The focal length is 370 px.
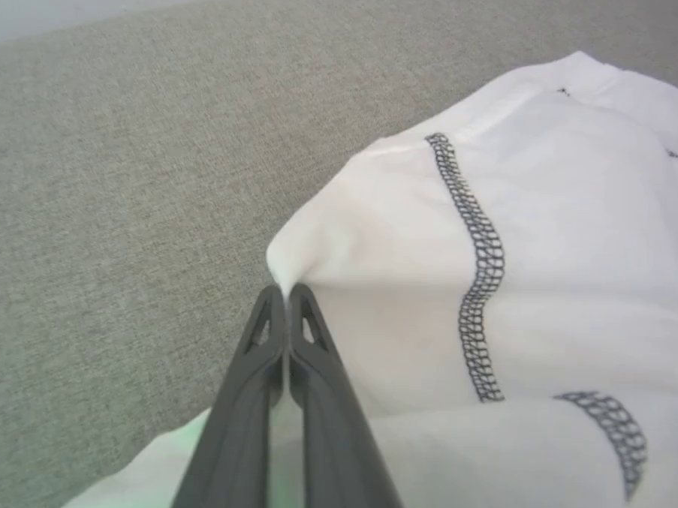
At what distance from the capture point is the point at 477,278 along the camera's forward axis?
0.482 ft

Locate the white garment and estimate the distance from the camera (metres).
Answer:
[571,266], 0.156 metres

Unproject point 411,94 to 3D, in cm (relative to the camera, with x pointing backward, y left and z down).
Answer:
(-20.0, -3.8, -8.6)

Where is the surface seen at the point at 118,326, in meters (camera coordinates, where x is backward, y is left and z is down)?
(-0.119, 0.076, 0.025)

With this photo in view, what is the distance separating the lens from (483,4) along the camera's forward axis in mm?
265

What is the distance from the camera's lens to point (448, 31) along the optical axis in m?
0.238

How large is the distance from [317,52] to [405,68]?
5.1 cm

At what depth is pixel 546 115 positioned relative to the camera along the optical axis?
0.181m

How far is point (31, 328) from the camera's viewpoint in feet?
0.373

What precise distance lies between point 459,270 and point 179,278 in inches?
4.13

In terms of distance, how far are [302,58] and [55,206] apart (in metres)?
0.146

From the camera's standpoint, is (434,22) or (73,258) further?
(434,22)

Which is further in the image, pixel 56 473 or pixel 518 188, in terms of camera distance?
pixel 518 188

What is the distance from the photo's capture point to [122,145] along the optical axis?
154 millimetres

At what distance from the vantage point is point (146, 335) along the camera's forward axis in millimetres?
120

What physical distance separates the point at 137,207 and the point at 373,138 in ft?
0.365

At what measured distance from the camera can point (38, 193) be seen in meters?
0.136

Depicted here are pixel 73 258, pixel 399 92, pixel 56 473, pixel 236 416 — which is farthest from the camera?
pixel 399 92
